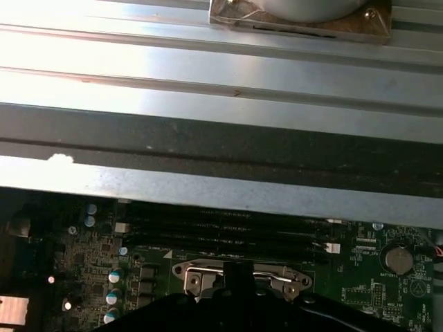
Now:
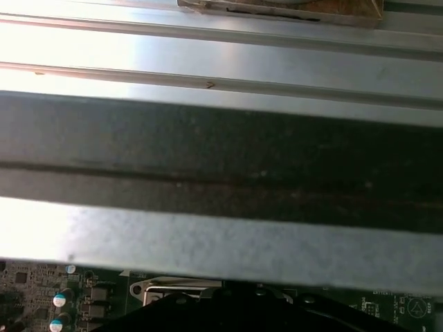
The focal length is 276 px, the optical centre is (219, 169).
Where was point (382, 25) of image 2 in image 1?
[390, 42]
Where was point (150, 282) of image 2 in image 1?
[190, 263]
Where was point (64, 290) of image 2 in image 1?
[115, 269]
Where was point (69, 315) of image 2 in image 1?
[120, 290]
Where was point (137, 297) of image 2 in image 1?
[178, 276]
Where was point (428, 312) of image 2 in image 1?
[428, 292]
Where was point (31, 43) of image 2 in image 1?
[81, 55]
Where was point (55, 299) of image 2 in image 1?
[110, 276]
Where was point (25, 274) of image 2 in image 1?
[82, 255]
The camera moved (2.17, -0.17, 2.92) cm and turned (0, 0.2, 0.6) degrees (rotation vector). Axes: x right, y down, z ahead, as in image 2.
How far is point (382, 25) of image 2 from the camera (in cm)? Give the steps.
Same point in image 1: (390, 42)
Lens distortion: small
With the camera's turn undone = (390, 42) rotated by (0, -0.2, -0.6) degrees = (387, 40)
Shift in y = 40 - 25 = 15 px
Pixels from centre = 40 - 169 = -129 px
Depth = (focal length * move down - pixels from centre * move ahead) / shift = (276 * (-0.17) - (-129) * 2.92) / 15 = (-46.92 - (-376.68)) / 15 = 329.76 / 15 = 22.0 cm
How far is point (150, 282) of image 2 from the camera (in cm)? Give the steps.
Same point in image 1: (190, 263)
Lens distortion: small
With the camera's turn undone = (190, 263) rotated by (0, -0.2, -0.6) degrees = (190, 263)
Shift in x = 190 - 150 = 40 px
Pixels from centre = 190 - 219 = -29 px
Depth = (focal length * move right - pixels from centre * move ahead) / shift = (276 * 2.17 - (-29) * 2.92) / 40 = (598.92 - (-84.68)) / 40 = 683.6 / 40 = 17.1 cm
